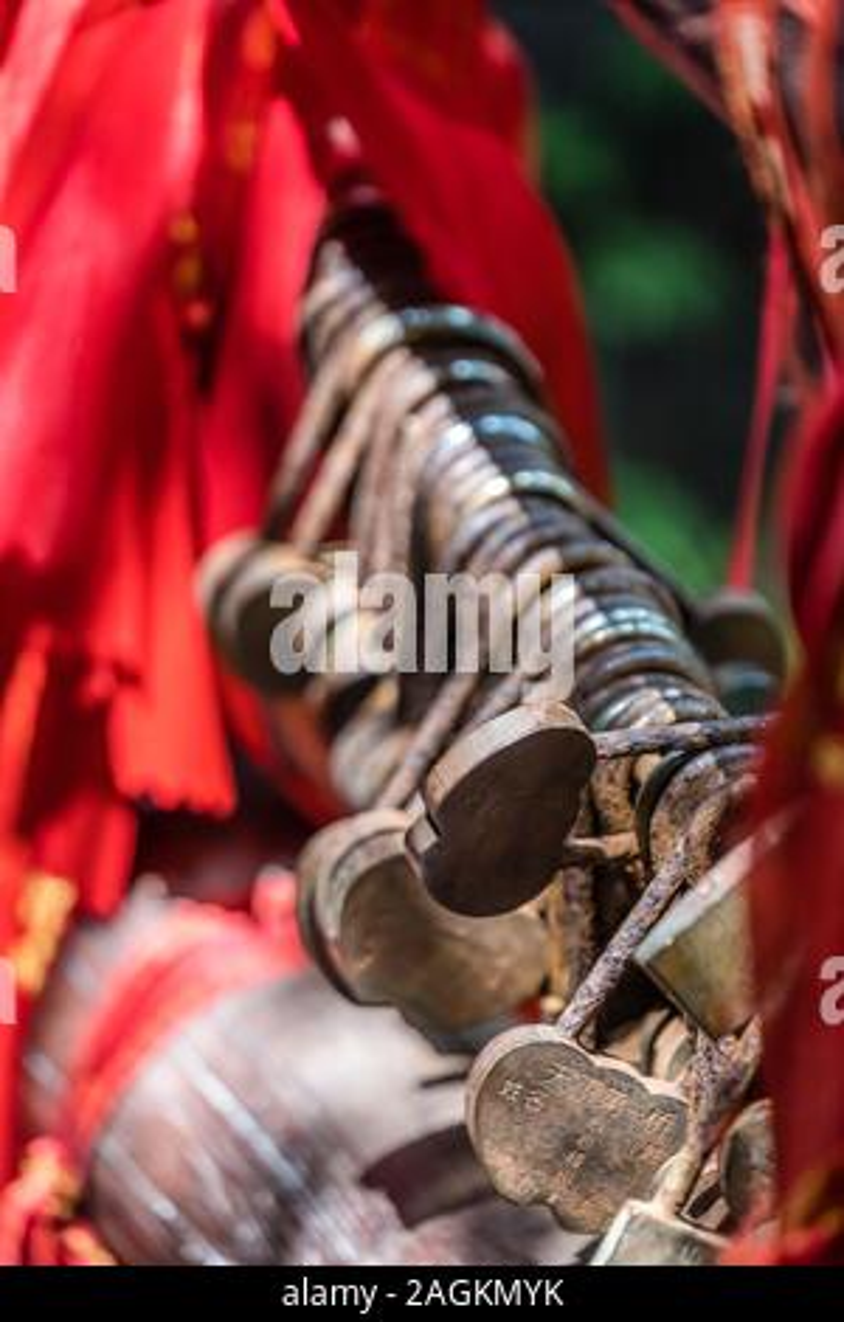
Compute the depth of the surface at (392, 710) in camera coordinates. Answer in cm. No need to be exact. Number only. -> 93
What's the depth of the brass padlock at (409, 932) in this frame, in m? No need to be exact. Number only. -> 0.82
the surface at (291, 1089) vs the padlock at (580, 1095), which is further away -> surface at (291, 1089)
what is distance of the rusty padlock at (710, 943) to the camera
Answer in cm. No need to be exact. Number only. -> 71
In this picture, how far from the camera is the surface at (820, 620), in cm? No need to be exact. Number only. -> 68
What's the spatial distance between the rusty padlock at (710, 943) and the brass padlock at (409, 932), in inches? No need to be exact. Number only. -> 5
